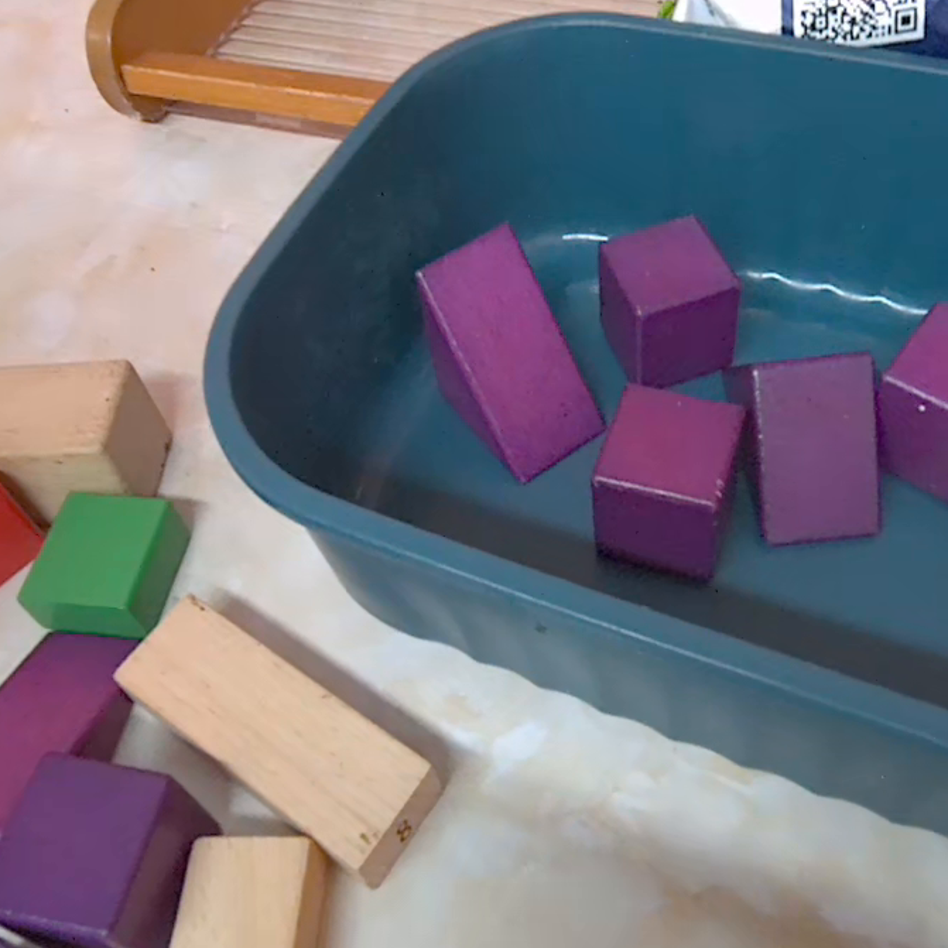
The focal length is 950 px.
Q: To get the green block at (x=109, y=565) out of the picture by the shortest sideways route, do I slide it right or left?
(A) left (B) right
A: A
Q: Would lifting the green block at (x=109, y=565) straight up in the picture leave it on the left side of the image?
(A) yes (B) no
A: A
